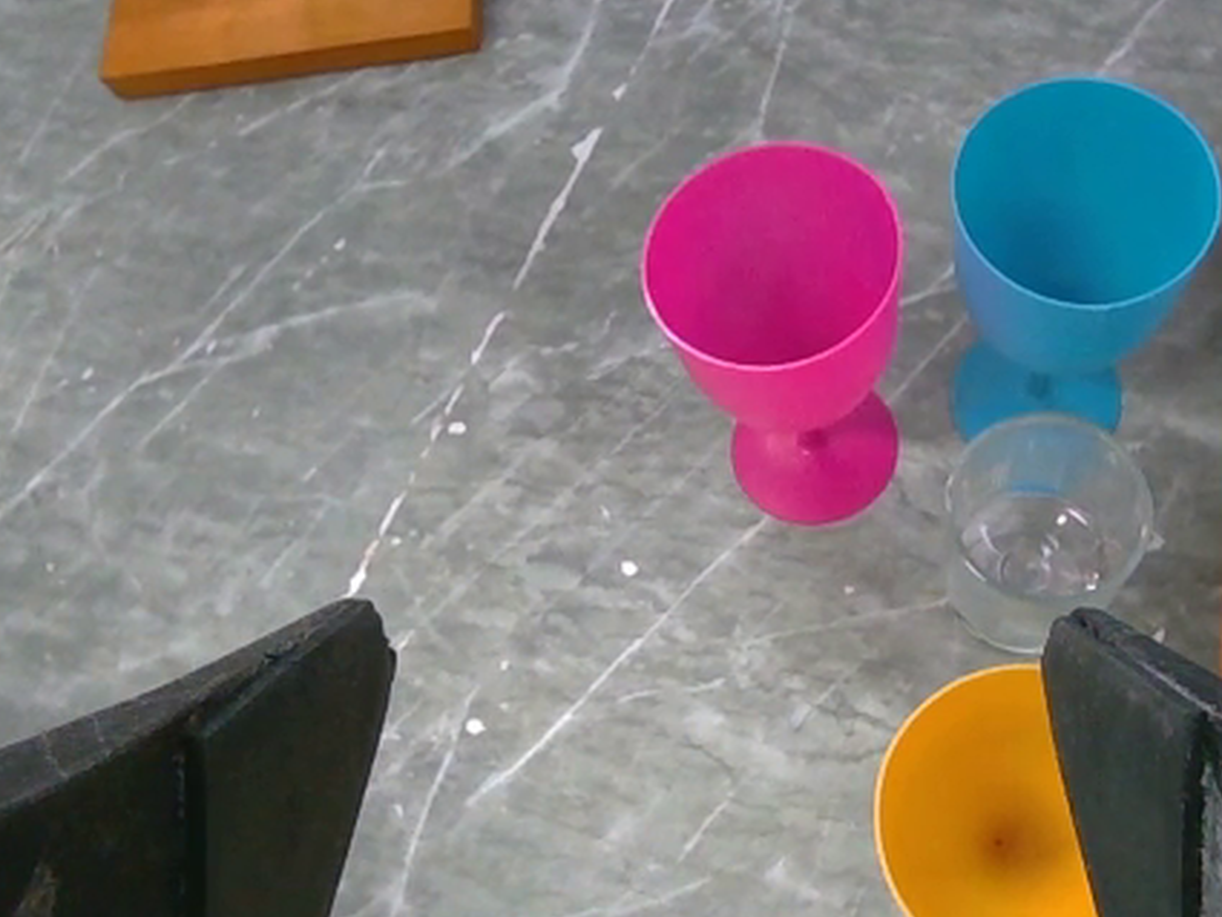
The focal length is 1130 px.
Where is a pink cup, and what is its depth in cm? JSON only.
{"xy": [772, 274], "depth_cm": 41.2}
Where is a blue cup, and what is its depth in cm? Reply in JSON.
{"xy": [1085, 179], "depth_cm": 39.9}
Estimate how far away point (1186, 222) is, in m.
0.370
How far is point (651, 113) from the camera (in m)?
0.584
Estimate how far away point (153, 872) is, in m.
0.089
